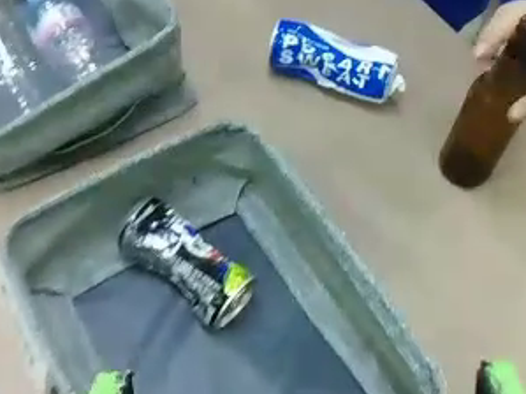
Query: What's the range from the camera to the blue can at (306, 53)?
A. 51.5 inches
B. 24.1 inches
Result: B. 24.1 inches
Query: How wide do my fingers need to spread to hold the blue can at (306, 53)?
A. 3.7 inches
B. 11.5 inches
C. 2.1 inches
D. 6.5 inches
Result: C. 2.1 inches
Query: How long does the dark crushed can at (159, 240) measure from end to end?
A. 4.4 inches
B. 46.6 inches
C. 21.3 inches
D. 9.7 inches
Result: A. 4.4 inches
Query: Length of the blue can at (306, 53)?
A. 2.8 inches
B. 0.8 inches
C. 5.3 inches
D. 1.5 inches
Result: C. 5.3 inches
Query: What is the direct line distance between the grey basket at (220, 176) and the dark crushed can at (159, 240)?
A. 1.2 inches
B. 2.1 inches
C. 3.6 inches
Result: C. 3.6 inches
